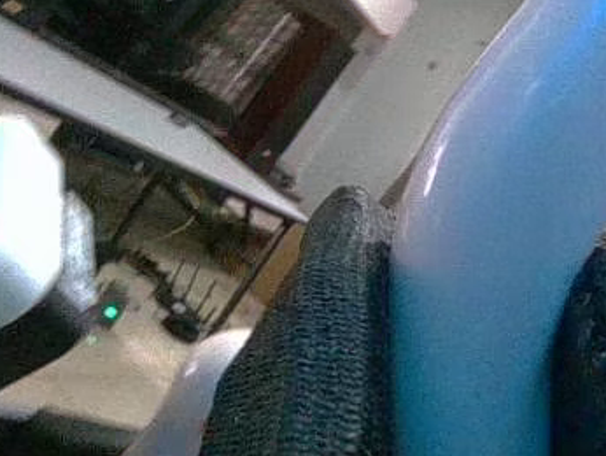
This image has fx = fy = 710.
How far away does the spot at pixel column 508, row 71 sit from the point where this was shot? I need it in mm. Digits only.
71
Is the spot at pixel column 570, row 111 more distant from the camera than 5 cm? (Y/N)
Y
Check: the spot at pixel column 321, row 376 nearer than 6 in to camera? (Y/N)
Y
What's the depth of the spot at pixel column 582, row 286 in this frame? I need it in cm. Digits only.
7.1
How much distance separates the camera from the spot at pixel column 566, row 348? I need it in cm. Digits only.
6.9
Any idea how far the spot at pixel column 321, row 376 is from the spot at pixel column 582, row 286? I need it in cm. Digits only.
2.9
